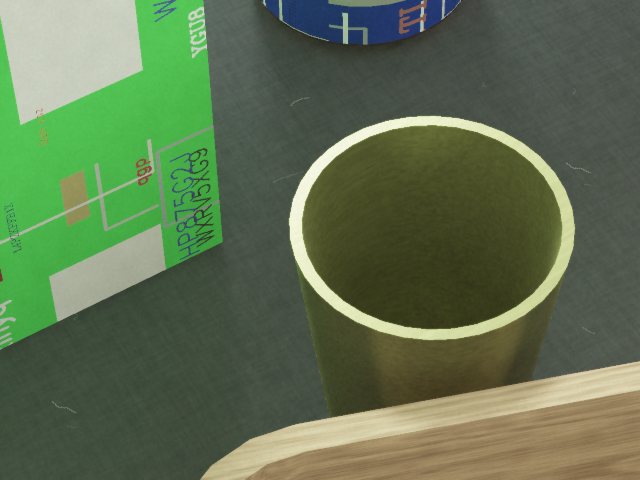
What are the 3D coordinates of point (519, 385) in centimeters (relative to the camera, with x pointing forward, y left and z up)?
(51.8, -4.8, -3.5)

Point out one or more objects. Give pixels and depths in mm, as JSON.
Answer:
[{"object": "cup", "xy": [428, 261], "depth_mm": 589}]

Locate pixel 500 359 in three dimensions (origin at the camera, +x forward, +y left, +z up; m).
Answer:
(0.529, -0.044, -0.029)

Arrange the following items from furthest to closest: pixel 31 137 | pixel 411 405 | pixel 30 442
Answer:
pixel 30 442 > pixel 31 137 > pixel 411 405

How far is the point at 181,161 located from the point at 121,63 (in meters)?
0.051

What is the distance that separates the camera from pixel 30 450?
0.609 meters

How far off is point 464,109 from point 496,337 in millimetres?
179

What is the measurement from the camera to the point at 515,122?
2.234ft

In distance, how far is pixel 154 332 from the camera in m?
0.633

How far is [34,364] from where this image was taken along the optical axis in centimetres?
62.7

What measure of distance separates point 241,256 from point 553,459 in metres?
0.149

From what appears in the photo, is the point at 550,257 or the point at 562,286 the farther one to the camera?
the point at 562,286

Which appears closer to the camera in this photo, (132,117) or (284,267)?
(132,117)

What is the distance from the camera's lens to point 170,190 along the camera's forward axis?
62.0 centimetres

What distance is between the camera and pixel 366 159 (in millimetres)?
556

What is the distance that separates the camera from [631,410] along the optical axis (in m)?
0.524

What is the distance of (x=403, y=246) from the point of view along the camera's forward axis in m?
0.584

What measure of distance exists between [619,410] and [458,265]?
8.1cm
